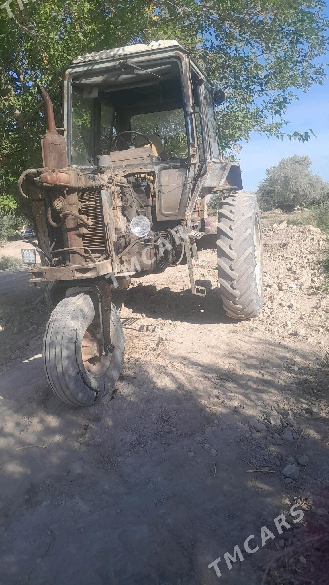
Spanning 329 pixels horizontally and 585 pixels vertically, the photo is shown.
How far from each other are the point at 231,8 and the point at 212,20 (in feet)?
2.95

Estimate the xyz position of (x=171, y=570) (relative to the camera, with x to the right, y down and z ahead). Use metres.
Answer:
(0.03, 1.36, 2.00)

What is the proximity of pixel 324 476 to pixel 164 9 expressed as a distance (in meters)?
8.17

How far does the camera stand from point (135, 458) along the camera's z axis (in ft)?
9.38

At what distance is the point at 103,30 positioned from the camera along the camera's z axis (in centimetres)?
613

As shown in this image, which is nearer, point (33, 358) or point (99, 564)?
point (99, 564)

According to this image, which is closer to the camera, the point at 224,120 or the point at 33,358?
the point at 33,358

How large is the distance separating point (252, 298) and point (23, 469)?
291cm

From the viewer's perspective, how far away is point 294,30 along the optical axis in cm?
853

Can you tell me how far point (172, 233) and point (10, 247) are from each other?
20.7 meters

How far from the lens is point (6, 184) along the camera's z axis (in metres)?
6.08

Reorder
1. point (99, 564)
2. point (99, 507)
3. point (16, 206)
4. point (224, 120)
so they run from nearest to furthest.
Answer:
point (99, 564) < point (99, 507) < point (16, 206) < point (224, 120)

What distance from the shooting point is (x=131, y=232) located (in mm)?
4258

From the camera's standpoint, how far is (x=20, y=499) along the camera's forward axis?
2645 mm

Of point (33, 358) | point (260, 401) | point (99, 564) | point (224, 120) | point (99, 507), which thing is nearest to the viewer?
point (99, 564)

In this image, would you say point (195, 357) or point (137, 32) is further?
point (137, 32)

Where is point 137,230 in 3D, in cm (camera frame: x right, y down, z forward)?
(-28, -64, 423)

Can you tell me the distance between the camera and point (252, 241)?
4.72 metres

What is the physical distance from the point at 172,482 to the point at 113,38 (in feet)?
21.0

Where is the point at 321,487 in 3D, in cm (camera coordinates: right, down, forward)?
(89, 110, 230)

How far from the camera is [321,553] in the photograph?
1.95m

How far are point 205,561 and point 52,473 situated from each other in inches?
50.3

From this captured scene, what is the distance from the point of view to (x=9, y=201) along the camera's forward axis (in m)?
5.71
